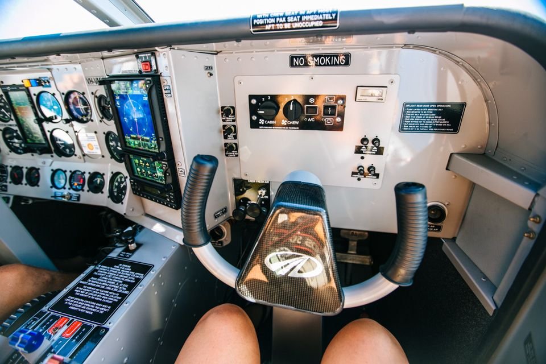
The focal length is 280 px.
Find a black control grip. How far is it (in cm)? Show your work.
Position in the image: (408, 233)
Edge pixels: (401, 284), (416, 183)
Span in pixels = √((416 − 401)² + (284 − 183)²) = 102 px
Actual span ≈ 11.7 cm
Depth = focal length × actual span / span in pixels = 280 × 11.7 / 102 = 32.1 cm
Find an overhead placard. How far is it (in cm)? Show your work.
Position in the image: (294, 20)
Edge pixels: (250, 24), (339, 18)
Span in pixels = √((339 − 250)² + (24 − 18)²) = 89 px
Actual span ≈ 12.0 cm
Depth = focal length × actual span / span in pixels = 280 × 12.0 / 89 = 37.8 cm
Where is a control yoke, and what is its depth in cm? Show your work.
Position in the image: (289, 269)
Edge pixels: (183, 221), (424, 253)
Span in pixels = √((424 − 183)² + (253 − 221)²) = 243 px
Actual span ≈ 31.7 cm
Depth = focal length × actual span / span in pixels = 280 × 31.7 / 243 = 36.5 cm
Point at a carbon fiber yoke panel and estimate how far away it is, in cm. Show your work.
Position in the image: (294, 255)
Edge pixels: (292, 309), (300, 182)
Span in pixels = √((300 − 292)² + (309 − 182)²) = 127 px
Actual span ≈ 16.4 cm
Depth = focal length × actual span / span in pixels = 280 × 16.4 / 127 = 36.2 cm
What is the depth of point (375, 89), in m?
0.536
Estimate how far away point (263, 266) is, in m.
0.377
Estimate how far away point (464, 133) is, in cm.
53.4
